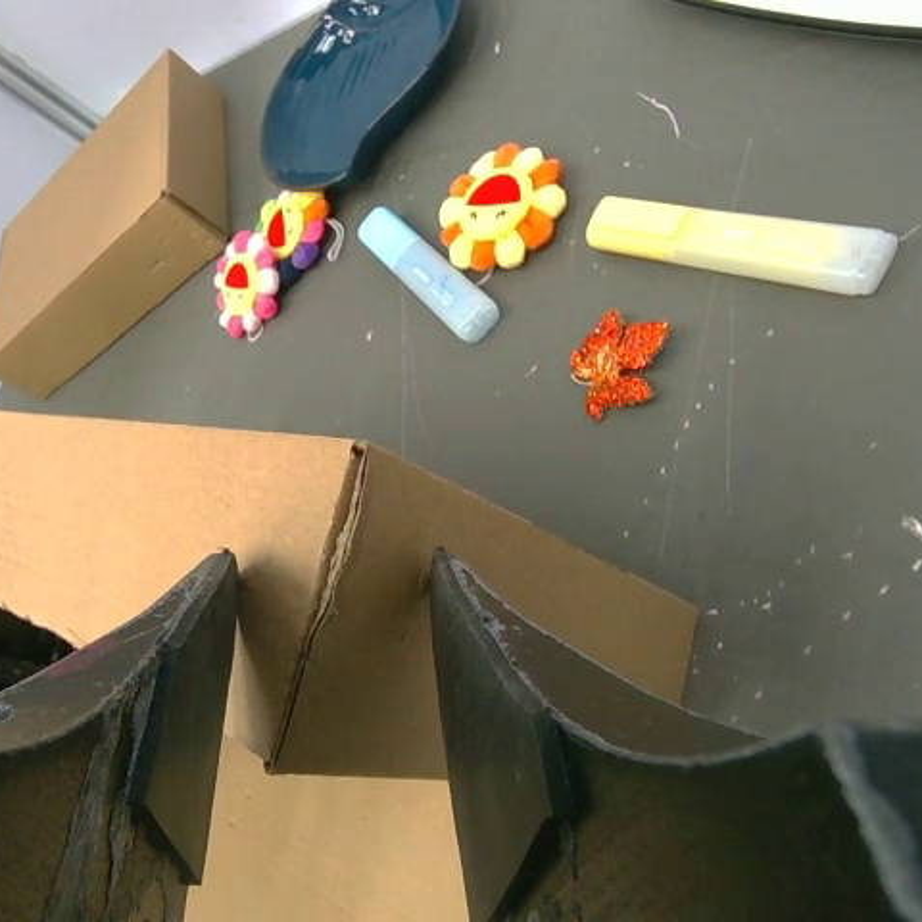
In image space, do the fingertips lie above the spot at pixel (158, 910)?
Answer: Yes
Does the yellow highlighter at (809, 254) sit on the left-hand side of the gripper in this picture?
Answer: No
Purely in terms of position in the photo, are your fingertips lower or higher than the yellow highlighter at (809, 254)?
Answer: Lower
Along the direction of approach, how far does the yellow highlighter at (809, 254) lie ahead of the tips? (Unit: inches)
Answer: 5.8 inches
